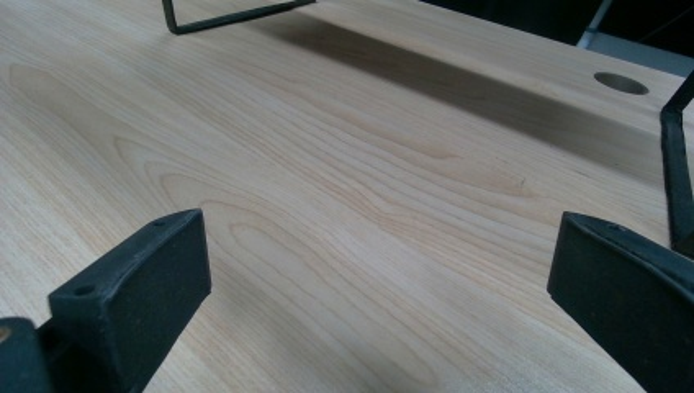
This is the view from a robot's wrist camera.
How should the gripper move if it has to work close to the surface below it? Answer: Slowly, without scraping it
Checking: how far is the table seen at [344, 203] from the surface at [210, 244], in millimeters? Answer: approx. 95 mm
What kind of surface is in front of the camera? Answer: A light wood-grain tabletop
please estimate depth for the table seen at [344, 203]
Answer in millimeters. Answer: approx. 259 mm
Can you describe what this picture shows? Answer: Two dark gripper fingers are held over a pale wood-grain surface with bent black bars near its edges, a long shadow and a round dark spot toward the back.
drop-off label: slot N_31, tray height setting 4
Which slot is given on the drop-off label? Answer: The drop-off label gives slot N_31.
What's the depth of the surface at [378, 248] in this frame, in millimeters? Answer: approx. 233 mm
